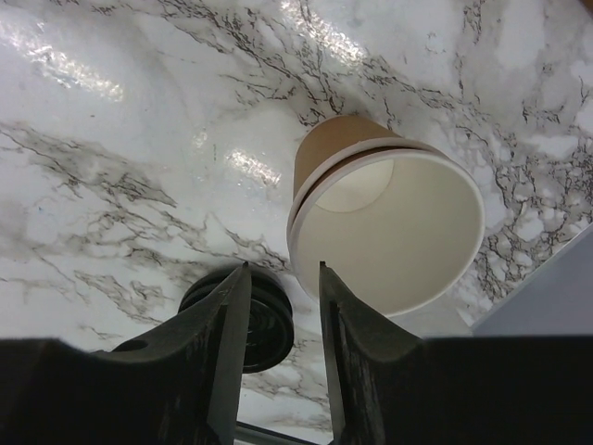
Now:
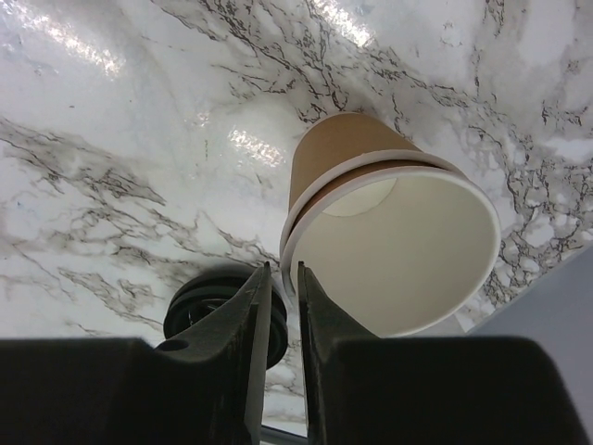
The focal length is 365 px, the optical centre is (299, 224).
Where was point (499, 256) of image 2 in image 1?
[492, 249]
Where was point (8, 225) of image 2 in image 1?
[29, 230]
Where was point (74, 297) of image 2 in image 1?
[88, 299]
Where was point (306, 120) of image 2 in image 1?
[306, 123]
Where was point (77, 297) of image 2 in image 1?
[91, 299]
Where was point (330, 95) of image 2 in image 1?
[327, 100]
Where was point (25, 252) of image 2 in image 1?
[43, 256]
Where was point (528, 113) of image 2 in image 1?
[510, 113]
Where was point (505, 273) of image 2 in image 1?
[500, 268]
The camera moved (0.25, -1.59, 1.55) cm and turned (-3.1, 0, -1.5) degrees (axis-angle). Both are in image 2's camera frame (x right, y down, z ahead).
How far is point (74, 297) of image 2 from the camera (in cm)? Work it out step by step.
Same point in image 1: (88, 299)
Lens distortion: small
Corrected for the turn = (88, 299) rotated by (3.1, 0, 1.5) degrees = (88, 273)
Disparity in y = 273 - 297 = -24 px
Pixels from centre = 273 - 224 = 49 px
Depth = (focal length * move down - pixels from centre * move ahead) / disparity = (365 * (-1.59) - 49 * 1.55) / (-24) = (-580.35 - 75.95) / (-24) = -656.3 / (-24) = 27.3 cm
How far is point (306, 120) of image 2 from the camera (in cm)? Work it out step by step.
Same point in image 1: (306, 123)
Lens distortion: small
Corrected for the turn = (306, 123) rotated by (3.1, 0, 1.5) degrees = (309, 102)
Disparity in y = 102 - 120 = -18 px
Pixels from centre = 102 - 224 = -122 px
Depth = (focal length * move down - pixels from centre * move ahead) / disparity = (365 * (-1.59) - (-122) * 1.55) / (-18) = (-580.35 - (-189.1)) / (-18) = -391.25 / (-18) = 21.7 cm
